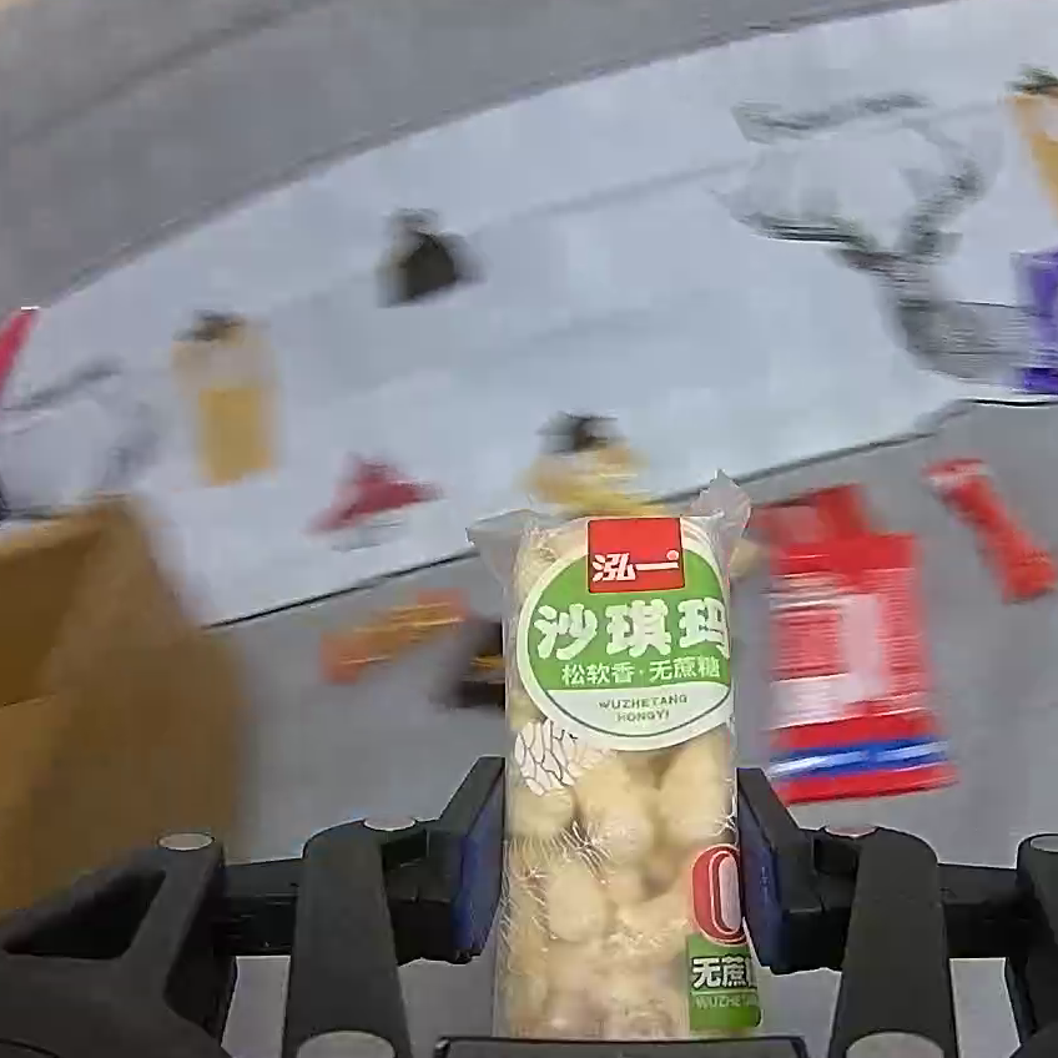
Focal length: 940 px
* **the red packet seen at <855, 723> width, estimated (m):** 0.065
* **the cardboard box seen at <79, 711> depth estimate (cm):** 31.1
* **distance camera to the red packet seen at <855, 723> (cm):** 35.7
